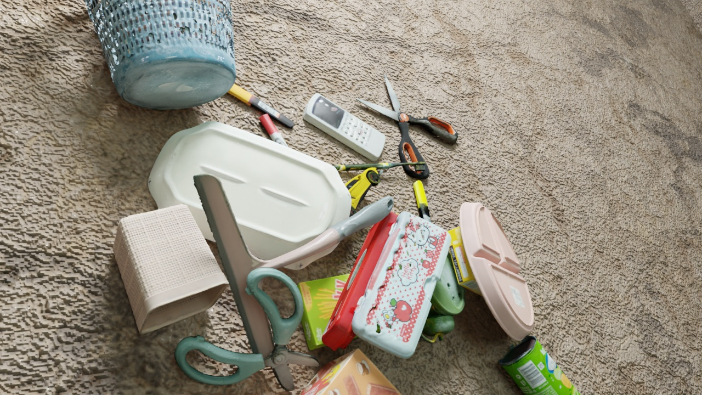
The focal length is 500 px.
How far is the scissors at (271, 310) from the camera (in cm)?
57.3
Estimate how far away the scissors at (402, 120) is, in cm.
93.7
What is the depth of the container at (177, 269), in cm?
56.9
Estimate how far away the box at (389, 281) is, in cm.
65.4
